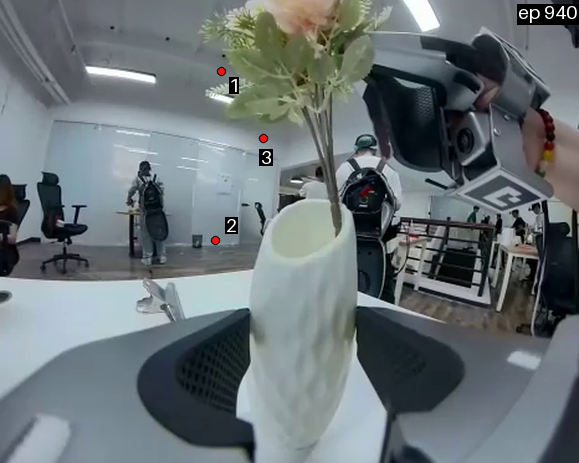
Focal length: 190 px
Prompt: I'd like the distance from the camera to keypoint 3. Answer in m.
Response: about 4.62 metres

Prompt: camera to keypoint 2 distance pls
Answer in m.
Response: about 4.24 metres

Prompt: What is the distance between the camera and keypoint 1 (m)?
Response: about 2.71 metres

